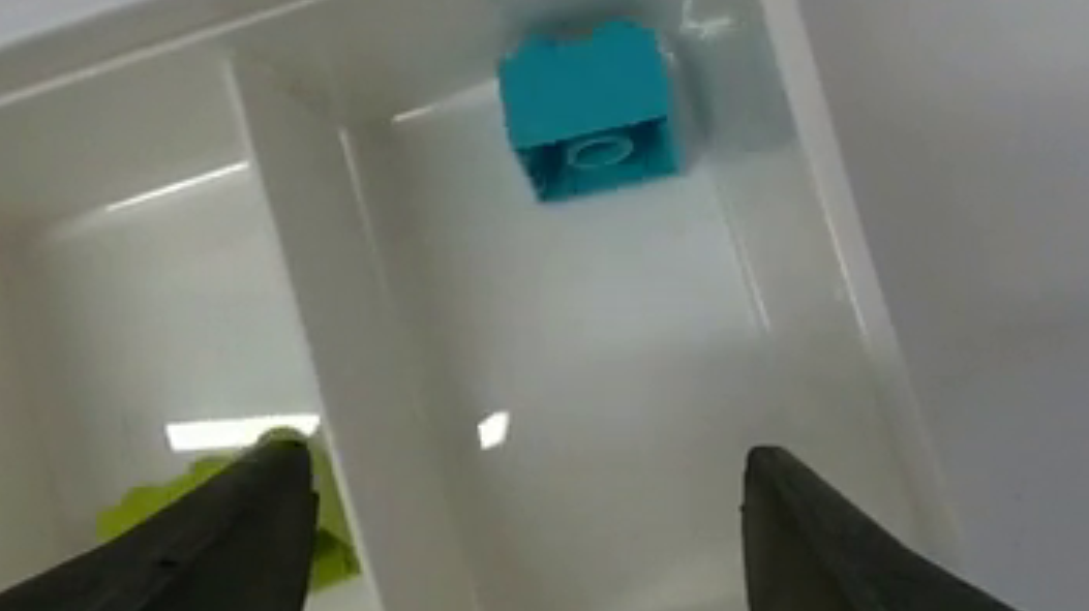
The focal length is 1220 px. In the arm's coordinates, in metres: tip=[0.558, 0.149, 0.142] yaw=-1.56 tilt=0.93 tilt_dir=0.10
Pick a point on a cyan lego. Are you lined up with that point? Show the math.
Cyan lego: at (581, 110)
Spot straight below the gripper: (614, 437)
Offset right in the image: about -0.002 m
Offset up in the image: about 0.062 m
Image right, in the arm's axes = (cos(yaw), sin(yaw)) = (cos(-1.56), sin(-1.56)) = (0.011, -1.000)
Image up, in the arm's axes = (-sin(yaw), cos(yaw)) = (1.000, 0.011)
Move = offset right * image right + offset up * image up = -0.002 * (0.011, -1.000) + 0.062 * (1.000, 0.011) = (0.062, 0.003) m
Goal = tip + move = (0.558, 0.149) + (0.062, 0.003) = (0.620, 0.152) m
Length of the move = sqrt(0.062^2 + 0.003^2) = 0.062 m
Lined up (within 0.02 m)? 0.062 >= 0.02, so no
